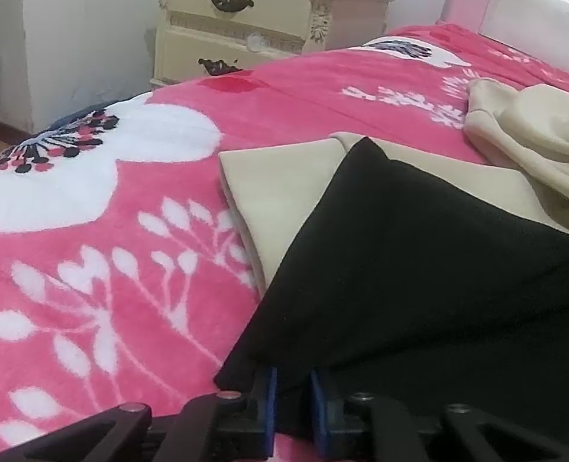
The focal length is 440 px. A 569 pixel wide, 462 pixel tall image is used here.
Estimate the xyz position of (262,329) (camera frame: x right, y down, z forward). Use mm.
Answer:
(-8, 33, 148)

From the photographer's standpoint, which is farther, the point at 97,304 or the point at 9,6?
the point at 9,6

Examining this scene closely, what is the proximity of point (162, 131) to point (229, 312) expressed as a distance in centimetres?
16.1

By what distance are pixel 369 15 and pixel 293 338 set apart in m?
1.069

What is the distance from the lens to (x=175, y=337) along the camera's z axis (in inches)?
6.21

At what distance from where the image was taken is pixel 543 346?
6.63 inches

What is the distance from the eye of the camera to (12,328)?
0.473ft

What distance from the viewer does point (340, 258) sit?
0.172 metres

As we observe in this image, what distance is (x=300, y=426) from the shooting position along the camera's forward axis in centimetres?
13.2

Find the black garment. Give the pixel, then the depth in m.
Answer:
(409, 258), 0.180 m

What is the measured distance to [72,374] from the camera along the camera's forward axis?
0.444ft

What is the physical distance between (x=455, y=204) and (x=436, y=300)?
0.056 m

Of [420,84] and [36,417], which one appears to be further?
[420,84]

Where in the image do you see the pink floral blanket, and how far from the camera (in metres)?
(36,247), 0.180 metres

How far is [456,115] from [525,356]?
326 mm

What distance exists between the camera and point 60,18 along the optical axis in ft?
3.529

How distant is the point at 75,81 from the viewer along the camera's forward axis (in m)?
1.220

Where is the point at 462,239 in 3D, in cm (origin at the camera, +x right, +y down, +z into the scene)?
(8.0, 0.3, 18.9)

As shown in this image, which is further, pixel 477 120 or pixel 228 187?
pixel 477 120
